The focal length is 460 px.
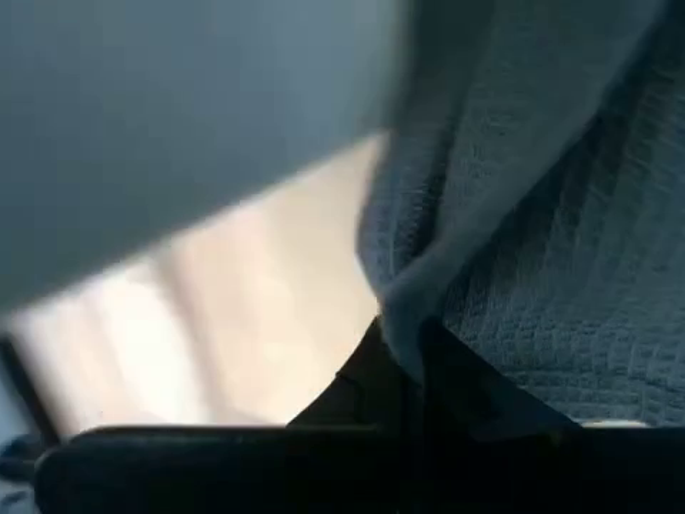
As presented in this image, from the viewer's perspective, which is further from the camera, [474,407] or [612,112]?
[612,112]

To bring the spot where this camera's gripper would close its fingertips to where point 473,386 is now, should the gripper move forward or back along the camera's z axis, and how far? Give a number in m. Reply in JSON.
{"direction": "back", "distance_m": 0.040}

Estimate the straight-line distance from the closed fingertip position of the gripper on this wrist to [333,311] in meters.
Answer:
0.07

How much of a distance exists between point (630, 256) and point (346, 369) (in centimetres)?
8.3

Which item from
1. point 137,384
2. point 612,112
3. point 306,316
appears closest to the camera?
point 612,112

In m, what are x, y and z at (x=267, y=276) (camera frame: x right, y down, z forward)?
(-0.029, 0.008, 0.183)

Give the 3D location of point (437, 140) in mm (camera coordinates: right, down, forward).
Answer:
(25, -30, 120)

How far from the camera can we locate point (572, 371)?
12.6 centimetres

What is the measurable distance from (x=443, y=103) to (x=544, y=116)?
2.5 cm

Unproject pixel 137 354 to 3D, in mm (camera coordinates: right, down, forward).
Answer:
(-113, 54, 257)

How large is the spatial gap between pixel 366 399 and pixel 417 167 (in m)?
0.07

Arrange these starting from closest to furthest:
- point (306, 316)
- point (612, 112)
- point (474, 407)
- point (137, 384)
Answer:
point (474, 407) → point (612, 112) → point (306, 316) → point (137, 384)

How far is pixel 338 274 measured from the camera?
16.4 centimetres

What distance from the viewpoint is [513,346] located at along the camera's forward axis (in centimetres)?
12.7

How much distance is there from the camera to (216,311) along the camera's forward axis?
0.21 m

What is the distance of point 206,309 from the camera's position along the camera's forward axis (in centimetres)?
21.1

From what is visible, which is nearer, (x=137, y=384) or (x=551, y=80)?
(x=551, y=80)

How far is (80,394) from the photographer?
1.026 ft

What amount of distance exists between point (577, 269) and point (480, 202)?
3.1cm

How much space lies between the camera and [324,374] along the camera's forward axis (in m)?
0.19

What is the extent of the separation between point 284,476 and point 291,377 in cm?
17.3

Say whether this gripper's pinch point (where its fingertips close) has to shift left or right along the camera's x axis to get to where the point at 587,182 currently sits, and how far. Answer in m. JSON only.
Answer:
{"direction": "right", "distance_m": 0.047}

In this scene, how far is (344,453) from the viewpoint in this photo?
34 millimetres

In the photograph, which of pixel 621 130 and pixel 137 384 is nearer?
pixel 621 130

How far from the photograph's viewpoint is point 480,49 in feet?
0.37

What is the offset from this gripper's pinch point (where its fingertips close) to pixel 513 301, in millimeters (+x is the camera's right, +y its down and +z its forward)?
(33, -8, 16)

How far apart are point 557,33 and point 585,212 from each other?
0.04 metres
